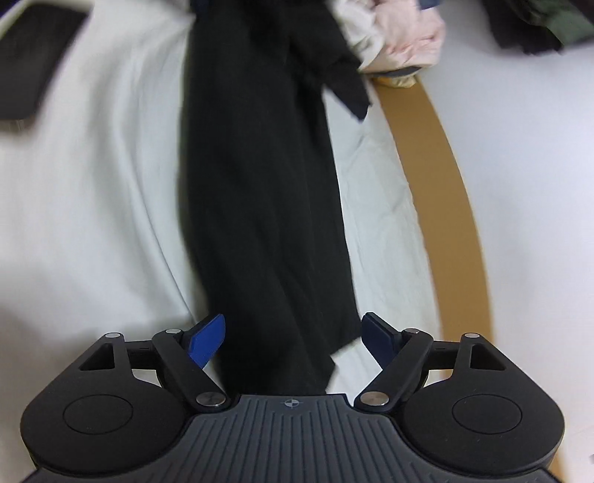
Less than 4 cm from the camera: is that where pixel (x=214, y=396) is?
No

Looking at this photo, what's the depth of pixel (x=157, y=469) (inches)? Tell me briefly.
The distance between the lens and pixel (x=157, y=469) is 1.5 in.

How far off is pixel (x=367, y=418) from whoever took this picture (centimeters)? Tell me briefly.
The estimated depth of pixel (x=367, y=418) from the camera is 5.4 cm.

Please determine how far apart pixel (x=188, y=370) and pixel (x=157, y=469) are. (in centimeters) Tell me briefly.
Pixel (x=188, y=370) and pixel (x=157, y=469) are 3.4 cm apart.

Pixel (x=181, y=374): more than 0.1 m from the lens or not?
No

